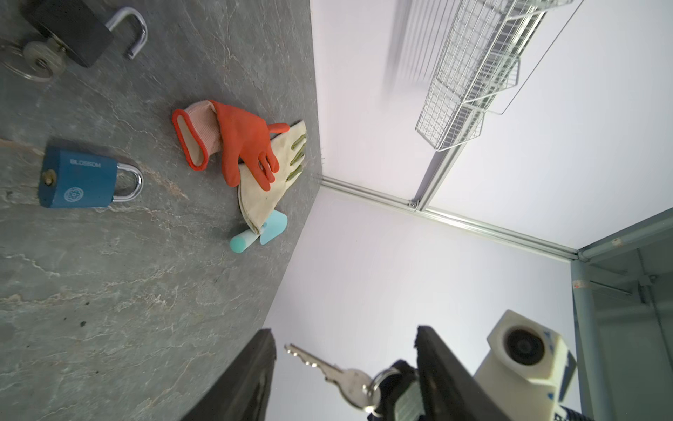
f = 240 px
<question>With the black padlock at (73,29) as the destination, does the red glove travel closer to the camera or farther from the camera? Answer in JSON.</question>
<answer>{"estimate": "closer"}</answer>
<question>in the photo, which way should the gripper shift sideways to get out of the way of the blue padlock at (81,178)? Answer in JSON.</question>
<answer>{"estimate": "right"}</answer>
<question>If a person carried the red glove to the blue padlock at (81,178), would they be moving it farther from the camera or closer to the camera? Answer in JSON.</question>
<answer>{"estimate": "closer"}</answer>
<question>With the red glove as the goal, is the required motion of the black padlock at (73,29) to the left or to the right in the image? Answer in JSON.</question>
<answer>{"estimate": "right"}</answer>
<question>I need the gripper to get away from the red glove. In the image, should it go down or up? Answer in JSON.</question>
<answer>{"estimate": "down"}</answer>
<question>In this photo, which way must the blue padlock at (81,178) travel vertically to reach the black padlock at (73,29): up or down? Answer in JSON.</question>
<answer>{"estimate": "up"}</answer>
